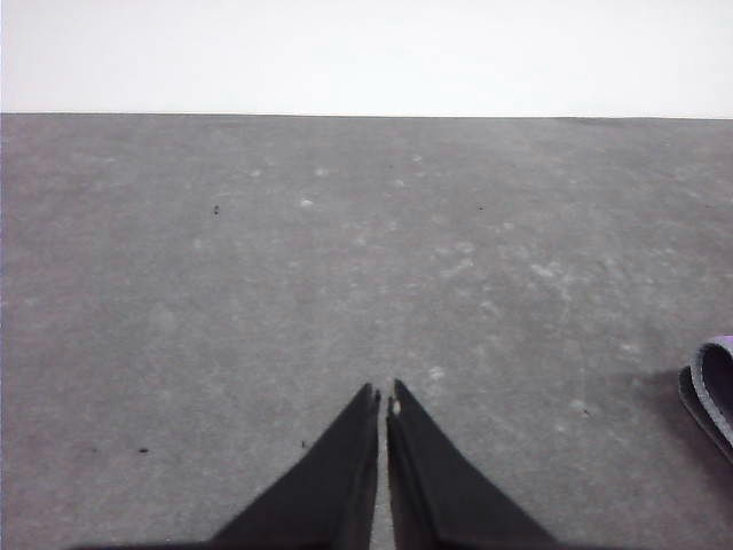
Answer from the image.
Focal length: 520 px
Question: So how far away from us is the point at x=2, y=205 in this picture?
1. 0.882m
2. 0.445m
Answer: 2

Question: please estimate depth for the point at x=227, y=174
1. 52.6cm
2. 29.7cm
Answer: 1

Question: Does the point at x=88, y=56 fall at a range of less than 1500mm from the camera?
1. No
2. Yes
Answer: 2

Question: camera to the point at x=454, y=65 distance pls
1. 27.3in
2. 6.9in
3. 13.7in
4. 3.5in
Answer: 1

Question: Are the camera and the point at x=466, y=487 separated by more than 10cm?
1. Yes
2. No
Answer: 2

